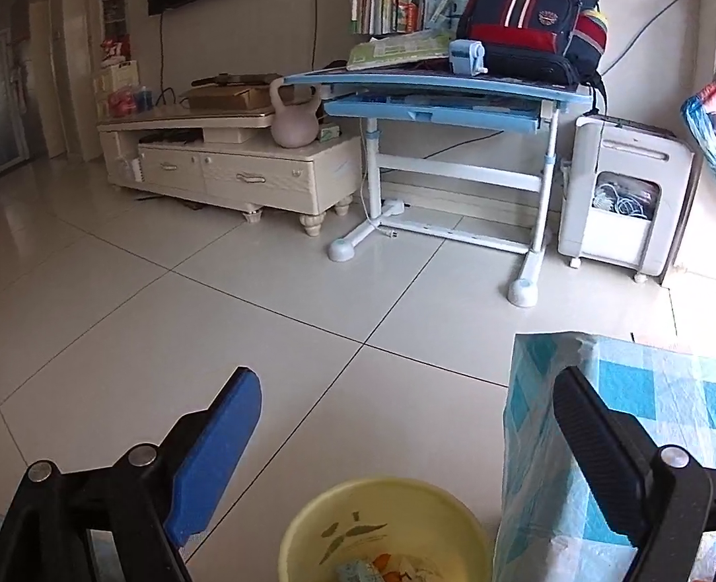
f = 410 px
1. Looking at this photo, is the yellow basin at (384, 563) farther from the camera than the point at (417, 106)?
No
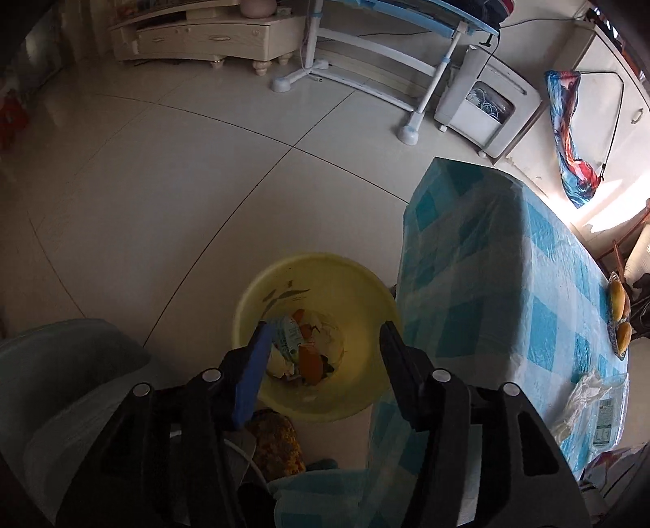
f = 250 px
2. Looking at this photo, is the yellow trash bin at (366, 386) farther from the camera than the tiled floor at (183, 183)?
No
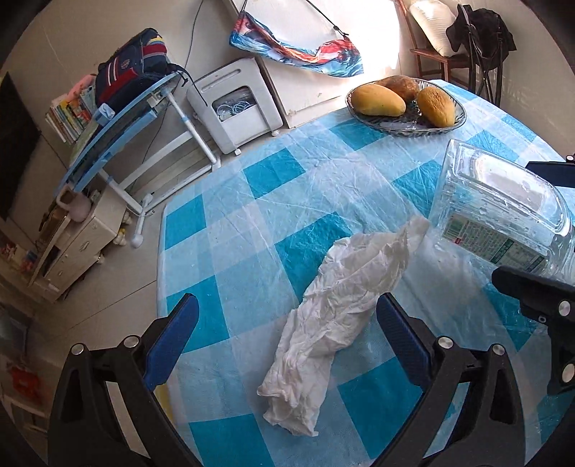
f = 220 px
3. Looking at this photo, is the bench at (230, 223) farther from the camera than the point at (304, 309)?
Yes
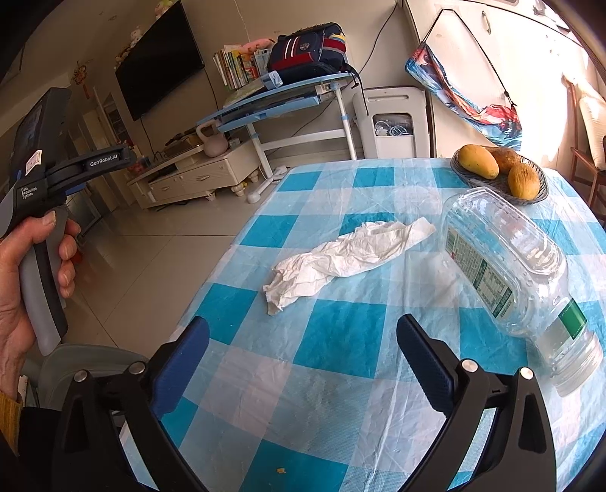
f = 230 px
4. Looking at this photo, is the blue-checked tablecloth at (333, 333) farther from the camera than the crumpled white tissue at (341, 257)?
No
